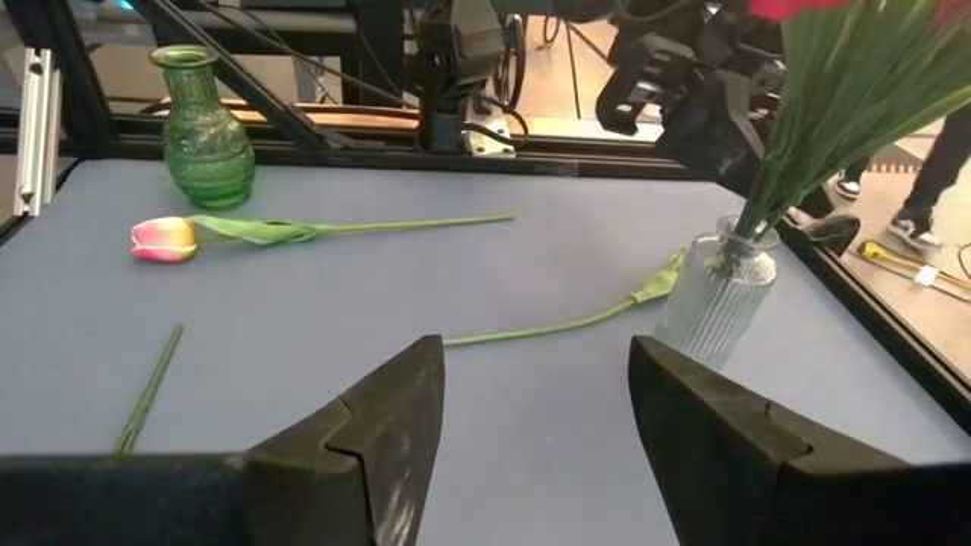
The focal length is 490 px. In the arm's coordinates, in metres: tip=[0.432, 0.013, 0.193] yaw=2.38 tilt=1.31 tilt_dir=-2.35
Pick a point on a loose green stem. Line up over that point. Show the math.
Loose green stem: pixel (554, 328)
Spot straight below the gripper: below the picture
Offset right in the picture ≈ 0.053 m
Offset up in the picture ≈ 0.212 m
Picture right, in the arm's axes = (cos(yaw), sin(yaw)) = (cos(2.38), sin(2.38)) = (-0.724, 0.690)
Picture up, in the arm's axes = (-sin(yaw), cos(yaw)) = (-0.690, -0.724)
Move = offset right × picture right + offset up × picture up = 0.053 × (-0.724, 0.690) + 0.212 × (-0.690, -0.724) = (-0.185, -0.117) m
Goal = tip + move = (0.432, 0.013) + (-0.185, -0.117) = (0.247, -0.104) m
Distance to move = √((-0.185)² + (-0.117)²) = 0.219 m
Lined up to begin with (within 0.02 m)? 0.219 ≥ 0.02, so no
